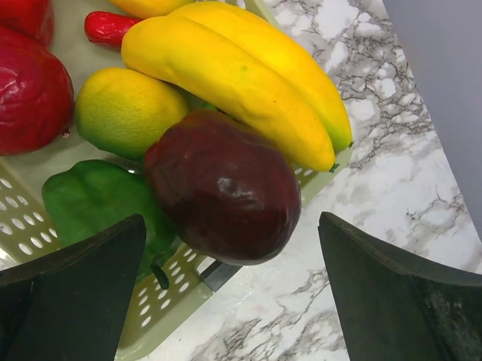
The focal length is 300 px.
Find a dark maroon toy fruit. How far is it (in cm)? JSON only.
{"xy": [223, 182], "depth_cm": 13.5}
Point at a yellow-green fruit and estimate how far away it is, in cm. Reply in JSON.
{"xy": [126, 108], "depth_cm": 17.3}
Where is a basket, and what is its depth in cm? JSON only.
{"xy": [158, 311], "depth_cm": 17.4}
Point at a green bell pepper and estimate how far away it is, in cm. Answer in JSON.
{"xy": [89, 197], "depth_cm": 16.7}
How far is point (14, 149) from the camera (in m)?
0.177
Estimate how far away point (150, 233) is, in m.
0.165
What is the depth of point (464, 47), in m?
0.313
